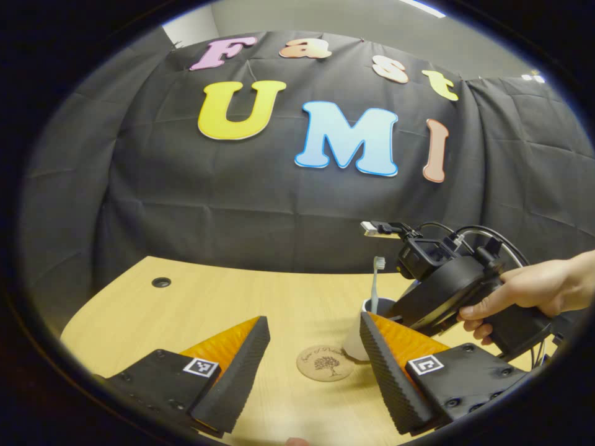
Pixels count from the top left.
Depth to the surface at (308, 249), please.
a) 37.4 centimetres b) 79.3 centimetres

b)

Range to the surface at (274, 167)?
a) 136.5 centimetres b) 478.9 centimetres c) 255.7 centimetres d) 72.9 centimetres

d)

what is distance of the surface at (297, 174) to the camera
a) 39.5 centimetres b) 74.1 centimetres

b)

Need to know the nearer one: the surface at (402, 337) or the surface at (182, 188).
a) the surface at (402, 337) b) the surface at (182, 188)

a)

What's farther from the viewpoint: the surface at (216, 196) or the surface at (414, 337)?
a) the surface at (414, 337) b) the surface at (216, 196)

b)

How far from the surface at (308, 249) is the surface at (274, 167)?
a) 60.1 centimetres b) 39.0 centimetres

b)

